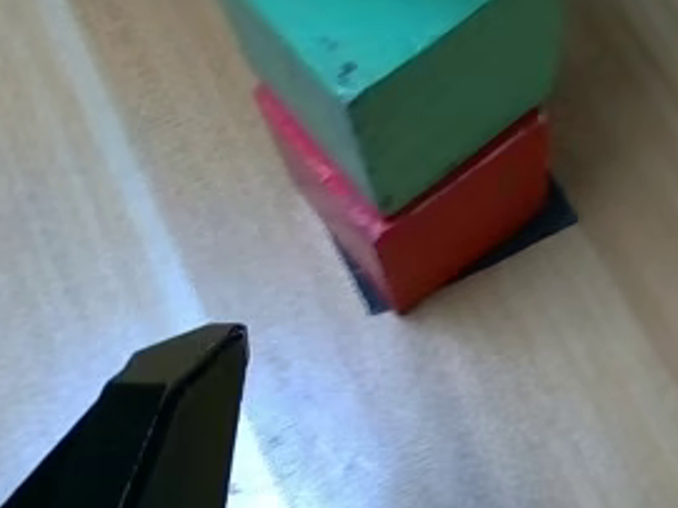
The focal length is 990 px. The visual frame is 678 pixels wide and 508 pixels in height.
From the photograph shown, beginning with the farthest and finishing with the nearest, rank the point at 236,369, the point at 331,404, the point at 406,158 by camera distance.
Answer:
1. the point at 331,404
2. the point at 406,158
3. the point at 236,369

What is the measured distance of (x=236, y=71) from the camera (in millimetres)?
237

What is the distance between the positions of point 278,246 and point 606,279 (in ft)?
0.23

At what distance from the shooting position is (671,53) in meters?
0.22

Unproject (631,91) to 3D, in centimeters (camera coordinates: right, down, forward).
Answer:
(6.5, -3.6, 21.6)

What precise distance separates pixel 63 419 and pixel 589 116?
0.13m

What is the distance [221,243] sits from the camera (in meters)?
0.22

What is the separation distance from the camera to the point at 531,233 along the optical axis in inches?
8.15

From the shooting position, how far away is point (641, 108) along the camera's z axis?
0.21 meters

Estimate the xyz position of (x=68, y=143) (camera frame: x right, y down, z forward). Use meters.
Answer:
(-0.062, -0.025, 0.238)

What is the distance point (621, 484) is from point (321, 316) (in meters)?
0.07

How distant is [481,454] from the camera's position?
189 millimetres

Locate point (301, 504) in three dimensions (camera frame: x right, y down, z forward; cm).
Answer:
(-0.7, 4.9, 19.2)

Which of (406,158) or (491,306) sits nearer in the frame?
(406,158)

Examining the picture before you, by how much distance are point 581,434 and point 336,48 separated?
92 mm

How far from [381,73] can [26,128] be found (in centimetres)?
13.1

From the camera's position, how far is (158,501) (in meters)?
0.09

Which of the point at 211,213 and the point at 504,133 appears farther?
the point at 211,213

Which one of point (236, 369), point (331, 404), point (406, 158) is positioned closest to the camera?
point (236, 369)

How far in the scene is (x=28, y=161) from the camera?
0.780 ft

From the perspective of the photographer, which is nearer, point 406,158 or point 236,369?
point 236,369

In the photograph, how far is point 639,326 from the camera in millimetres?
194

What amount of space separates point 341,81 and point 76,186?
11.2 centimetres
